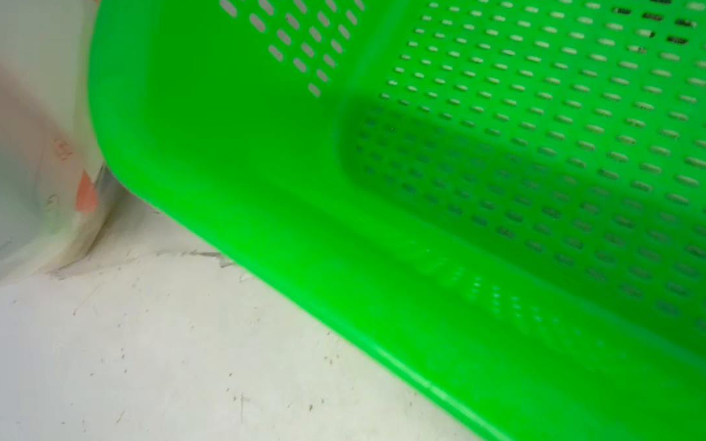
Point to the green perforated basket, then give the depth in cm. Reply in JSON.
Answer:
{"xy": [209, 173], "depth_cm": 13.9}

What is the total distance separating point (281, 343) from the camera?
206mm

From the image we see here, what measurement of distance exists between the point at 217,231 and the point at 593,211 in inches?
5.13

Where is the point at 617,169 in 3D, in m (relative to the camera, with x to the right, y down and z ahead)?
(0.098, -0.017, 0.158)

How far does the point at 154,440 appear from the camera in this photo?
0.224m

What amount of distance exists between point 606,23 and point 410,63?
0.083 m

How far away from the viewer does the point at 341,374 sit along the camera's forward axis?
18.7 cm

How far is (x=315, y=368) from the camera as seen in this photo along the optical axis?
0.194 metres

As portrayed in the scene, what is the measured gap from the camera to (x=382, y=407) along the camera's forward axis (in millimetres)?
174

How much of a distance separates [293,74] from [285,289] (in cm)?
12.5

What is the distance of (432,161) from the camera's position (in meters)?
0.195

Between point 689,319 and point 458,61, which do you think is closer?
point 689,319

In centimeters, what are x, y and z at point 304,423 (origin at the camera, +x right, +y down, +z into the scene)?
(-2.1, 8.4, 18.8)

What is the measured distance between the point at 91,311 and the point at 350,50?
0.208m

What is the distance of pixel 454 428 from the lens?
0.159 metres

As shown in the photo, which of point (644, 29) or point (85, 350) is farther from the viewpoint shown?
point (85, 350)

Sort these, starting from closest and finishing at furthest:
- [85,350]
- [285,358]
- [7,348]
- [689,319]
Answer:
[689,319] → [285,358] → [85,350] → [7,348]

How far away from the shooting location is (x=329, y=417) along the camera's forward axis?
0.184 meters
